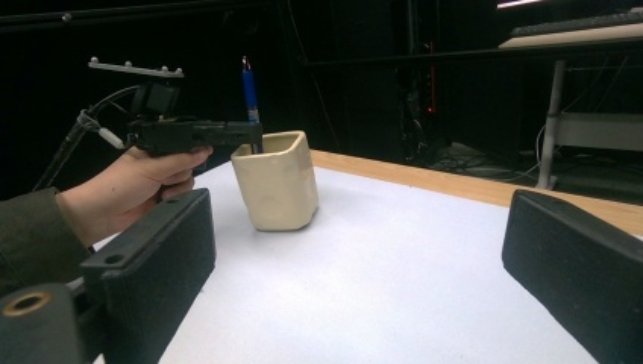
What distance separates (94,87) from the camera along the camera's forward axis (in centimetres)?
96.7

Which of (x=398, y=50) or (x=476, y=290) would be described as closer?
(x=476, y=290)

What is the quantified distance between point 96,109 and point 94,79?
0.754 metres

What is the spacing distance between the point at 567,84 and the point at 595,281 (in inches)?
78.02

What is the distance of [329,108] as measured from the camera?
1605mm

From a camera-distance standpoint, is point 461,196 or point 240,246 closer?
point 240,246

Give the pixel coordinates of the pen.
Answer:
(249, 91)

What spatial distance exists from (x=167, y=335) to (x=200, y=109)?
1297 mm

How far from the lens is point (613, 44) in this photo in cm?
81.8

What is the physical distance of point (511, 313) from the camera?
0.864 ft

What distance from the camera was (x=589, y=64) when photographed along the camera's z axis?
1526mm

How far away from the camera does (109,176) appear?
333 mm

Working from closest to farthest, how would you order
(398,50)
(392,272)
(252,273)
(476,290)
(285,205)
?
(476,290)
(392,272)
(252,273)
(285,205)
(398,50)

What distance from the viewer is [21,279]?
29.5 cm

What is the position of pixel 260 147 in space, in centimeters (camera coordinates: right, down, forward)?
(-7.4, -4.1, 39.7)

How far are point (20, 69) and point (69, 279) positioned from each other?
2.677 feet

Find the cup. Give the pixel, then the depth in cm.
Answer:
[275,182], 38.7 cm

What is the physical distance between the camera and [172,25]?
3.699ft

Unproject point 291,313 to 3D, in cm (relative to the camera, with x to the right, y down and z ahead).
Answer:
(-2.7, 12.0, 30.0)
